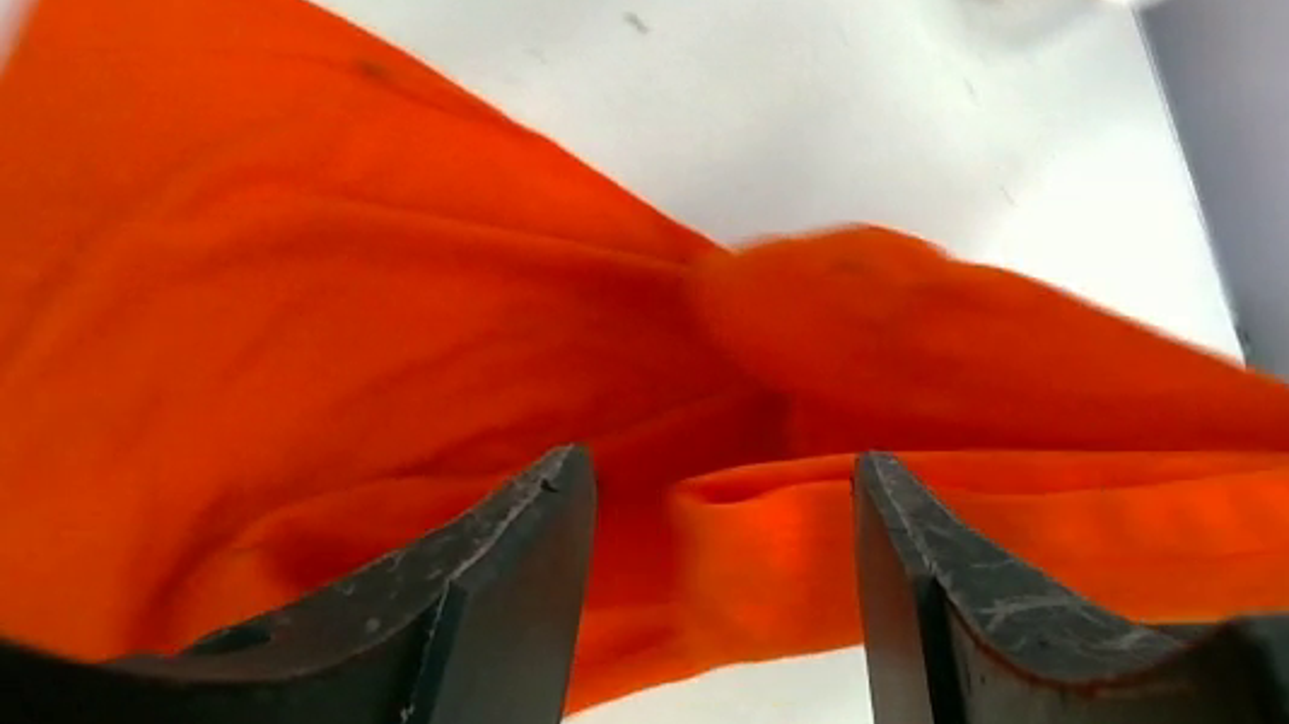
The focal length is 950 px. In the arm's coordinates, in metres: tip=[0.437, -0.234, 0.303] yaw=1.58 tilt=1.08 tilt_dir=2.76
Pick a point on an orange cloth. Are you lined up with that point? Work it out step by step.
Orange cloth: pixel (315, 295)
Spot straight below the gripper: (346, 443)
Error right in the image: about -0.013 m
Error up in the image: about 0.058 m
Image right, in the arm's axes = (cos(yaw), sin(yaw)) = (cos(1.58), sin(1.58)) = (-0.009, 1.000)
Image up, in the arm's axes = (-sin(yaw), cos(yaw)) = (-1.000, -0.009)
Move = error right * image right + error up * image up = -0.013 * (-0.009, 1.000) + 0.058 * (-1.000, -0.009) = (-0.058, -0.014) m
Goal = tip + move = (0.437, -0.234) + (-0.058, -0.014) = (0.379, -0.248) m
Distance to move = sqrt((-0.058)^2 + (-0.014)^2) = 0.060 m
Lined up (within 0.02 m)? 0.060 >= 0.02, so no
